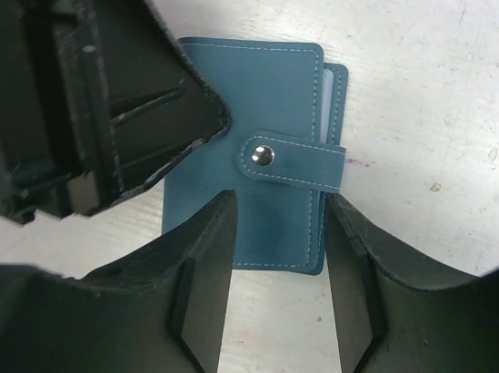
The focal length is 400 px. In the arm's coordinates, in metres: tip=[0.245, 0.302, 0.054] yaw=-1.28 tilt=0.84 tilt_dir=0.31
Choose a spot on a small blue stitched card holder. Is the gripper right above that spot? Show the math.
Small blue stitched card holder: at (275, 160)
Where the gripper would land: (281, 192)
Error right in the picture ≈ -0.002 m
Error up in the picture ≈ 0.015 m
Picture right, in the arm's axes = (cos(yaw), sin(yaw)) = (cos(-1.28), sin(-1.28)) = (0.287, -0.958)
Picture up, in the arm's axes = (-sin(yaw), cos(yaw)) = (0.958, 0.287)
Move = error right × picture right + error up × picture up = -0.002 × (0.287, -0.958) + 0.015 × (0.958, 0.287) = (0.014, 0.006) m
Target = tip + move = (0.245, 0.302) + (0.014, 0.006) = (0.259, 0.308) m
Length of the move = √(0.014² + 0.006²) = 0.015 m
Lined up (within 0.02 m)? 0.015 < 0.02, so yes
